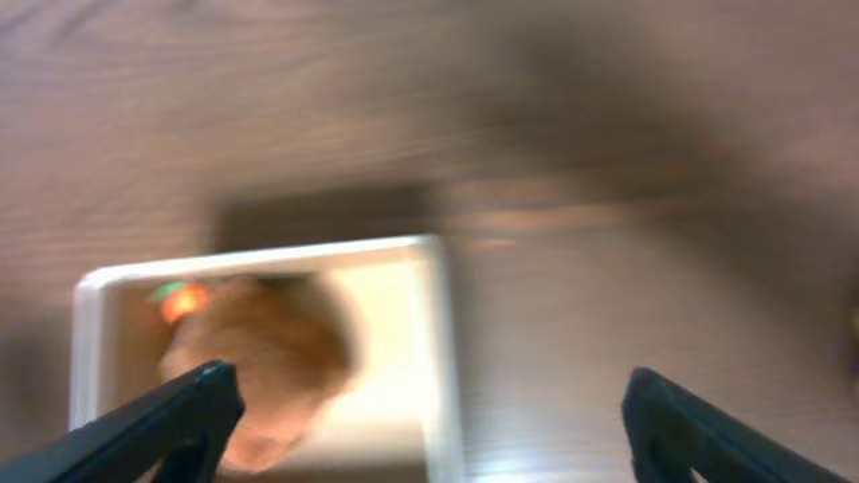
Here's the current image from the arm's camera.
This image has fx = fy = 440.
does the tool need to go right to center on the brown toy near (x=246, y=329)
no
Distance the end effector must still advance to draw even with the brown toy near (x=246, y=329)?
13 cm
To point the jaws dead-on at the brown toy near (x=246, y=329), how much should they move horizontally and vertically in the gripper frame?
left by 10 cm and down by 8 cm
